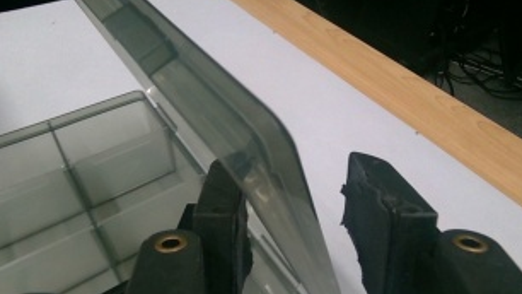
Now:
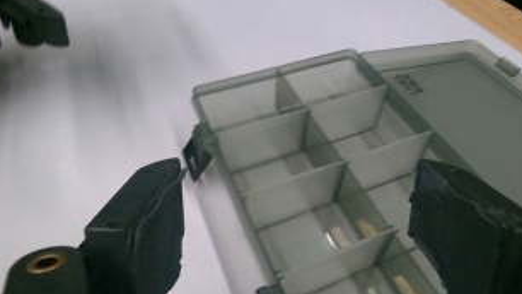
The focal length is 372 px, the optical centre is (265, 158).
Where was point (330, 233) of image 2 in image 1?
out of view
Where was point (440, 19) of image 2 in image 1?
[263, 46]
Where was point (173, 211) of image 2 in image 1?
on the gripper
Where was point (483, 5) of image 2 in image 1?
[312, 28]
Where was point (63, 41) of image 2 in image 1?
out of view
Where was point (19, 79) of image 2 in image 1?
out of view
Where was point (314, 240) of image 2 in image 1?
out of view
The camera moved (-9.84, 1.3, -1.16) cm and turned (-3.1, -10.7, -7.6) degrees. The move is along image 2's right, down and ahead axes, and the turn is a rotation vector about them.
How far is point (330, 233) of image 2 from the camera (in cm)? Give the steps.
Match in image 1: out of view, so can't triangulate
Depth ≈ 23.0 cm
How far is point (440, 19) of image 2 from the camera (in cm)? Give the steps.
Match in image 1: (263, 46)
Lens distortion: small
Corrected for the turn = (263, 46) rotated by (3.1, 10.7, 7.6) degrees = (351, 27)
Parallax in x = 351 - 440 = -89 px
Pixels from centre = 351 - 265 = 86 px
Depth = (focal length * move right - pixels from centre * move ahead) / parallax = (372 * (-9.84) - 86 * (-1.16)) / (-89) = (-3660.48 - (-99.76)) / (-89) = -3560.72 / (-89) = 40.0 cm
